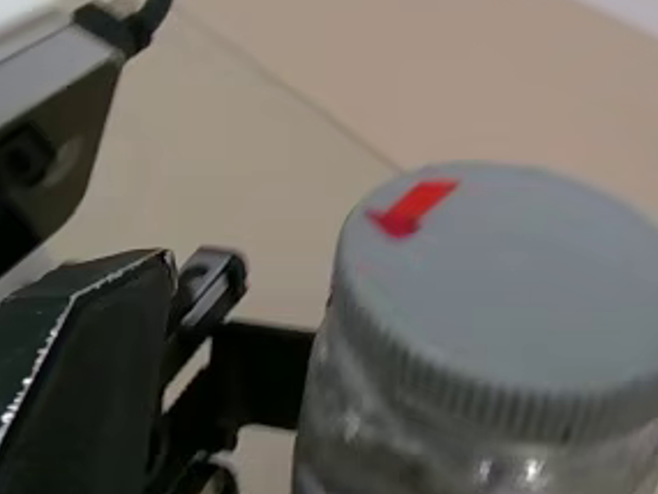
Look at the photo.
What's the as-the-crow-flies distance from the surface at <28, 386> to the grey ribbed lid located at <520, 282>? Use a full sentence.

Measured in 3D, the distance from the surface at <28, 386> to the grey ribbed lid located at <520, 282> is 73 millimeters.

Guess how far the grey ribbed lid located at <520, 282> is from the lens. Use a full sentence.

The distance from the camera to the grey ribbed lid located at <520, 282> comes out to 124 millimeters.

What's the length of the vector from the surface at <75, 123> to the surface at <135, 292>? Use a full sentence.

The segment joining the surface at <75, 123> and the surface at <135, 292> has a length of 76 millimeters.

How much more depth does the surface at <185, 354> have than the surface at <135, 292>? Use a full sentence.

Subtracting the depth of the surface at <135, 292> from that of the surface at <185, 354> gives 89 millimeters.

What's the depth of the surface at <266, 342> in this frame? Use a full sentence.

The range from the camera to the surface at <266, 342> is 196 millimeters.

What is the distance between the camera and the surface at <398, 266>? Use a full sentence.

The camera sees the surface at <398, 266> at a depth of 125 millimeters.

